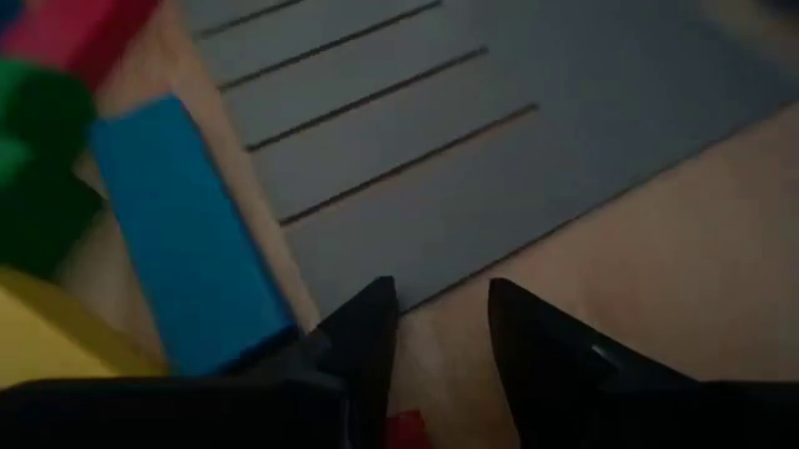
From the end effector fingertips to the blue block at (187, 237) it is 0.074 meters.
